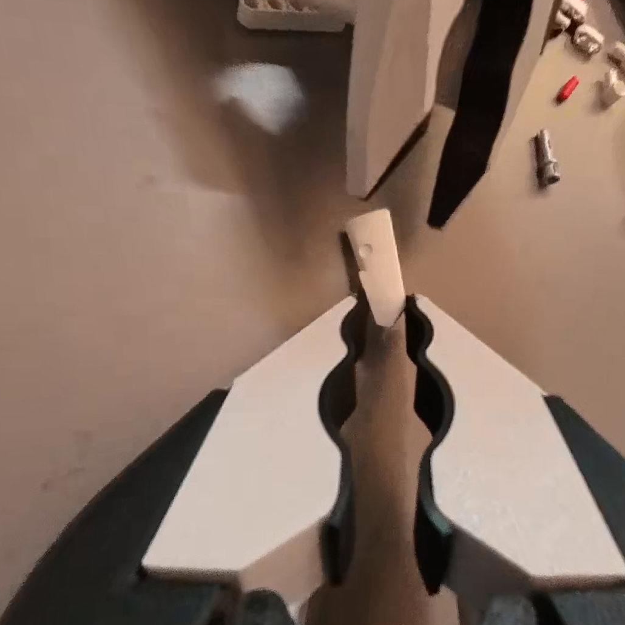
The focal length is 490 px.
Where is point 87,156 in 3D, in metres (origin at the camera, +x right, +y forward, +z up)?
(-0.059, 0.148, 0.042)

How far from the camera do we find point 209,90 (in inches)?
6.45

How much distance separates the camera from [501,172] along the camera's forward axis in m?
0.19

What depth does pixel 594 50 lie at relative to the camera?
22.4 cm

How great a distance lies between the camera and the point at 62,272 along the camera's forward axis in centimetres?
13.7

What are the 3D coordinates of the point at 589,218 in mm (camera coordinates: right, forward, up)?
(121, 197, 41)

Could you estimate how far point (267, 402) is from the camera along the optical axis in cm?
9.3

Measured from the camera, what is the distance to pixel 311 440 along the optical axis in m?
0.08

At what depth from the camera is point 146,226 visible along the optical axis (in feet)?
0.48

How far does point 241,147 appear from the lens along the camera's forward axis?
161 mm

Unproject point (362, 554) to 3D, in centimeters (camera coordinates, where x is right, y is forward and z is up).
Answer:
(1.5, 13.4, -6.9)

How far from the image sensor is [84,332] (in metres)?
0.13
